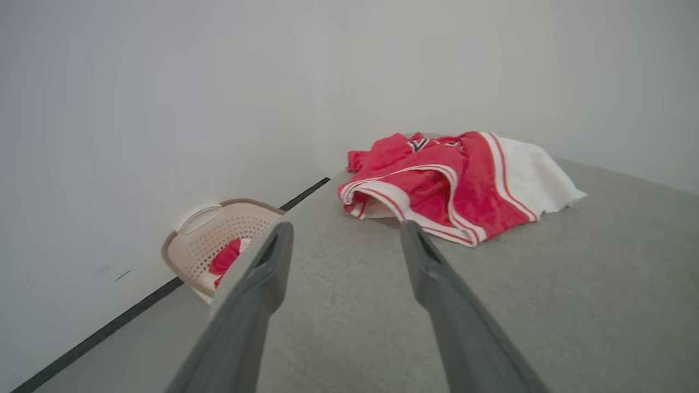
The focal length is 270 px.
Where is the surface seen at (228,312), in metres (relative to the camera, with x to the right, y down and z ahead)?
(-0.030, 0.032, 0.068)

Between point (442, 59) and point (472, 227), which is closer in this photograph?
point (472, 227)

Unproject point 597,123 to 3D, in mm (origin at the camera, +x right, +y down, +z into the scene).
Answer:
(496, -126, 516)

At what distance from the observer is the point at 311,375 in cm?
20.1

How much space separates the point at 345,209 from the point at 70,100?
1.655 ft

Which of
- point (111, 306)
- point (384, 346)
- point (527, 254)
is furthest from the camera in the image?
point (111, 306)

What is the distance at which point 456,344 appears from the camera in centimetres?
6.2

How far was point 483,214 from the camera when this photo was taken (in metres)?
0.30

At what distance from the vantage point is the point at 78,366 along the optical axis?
58.3 cm

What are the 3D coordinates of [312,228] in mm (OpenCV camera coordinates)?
(-42, 50, 327)

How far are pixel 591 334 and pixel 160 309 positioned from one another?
0.88 metres

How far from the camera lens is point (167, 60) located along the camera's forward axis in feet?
1.70

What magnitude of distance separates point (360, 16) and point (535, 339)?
2.441 feet

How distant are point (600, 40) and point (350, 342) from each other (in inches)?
25.11

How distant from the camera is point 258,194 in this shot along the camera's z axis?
0.83 meters

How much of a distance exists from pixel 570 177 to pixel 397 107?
0.46 m

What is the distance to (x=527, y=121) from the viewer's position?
58.6 centimetres

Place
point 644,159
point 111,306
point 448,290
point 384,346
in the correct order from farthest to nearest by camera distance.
point 111,306
point 644,159
point 384,346
point 448,290

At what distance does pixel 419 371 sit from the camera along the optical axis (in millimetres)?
194

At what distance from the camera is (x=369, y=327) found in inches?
8.73

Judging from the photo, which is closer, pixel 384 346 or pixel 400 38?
pixel 384 346

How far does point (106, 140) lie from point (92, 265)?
10.66 inches

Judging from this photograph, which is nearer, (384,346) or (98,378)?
(384,346)
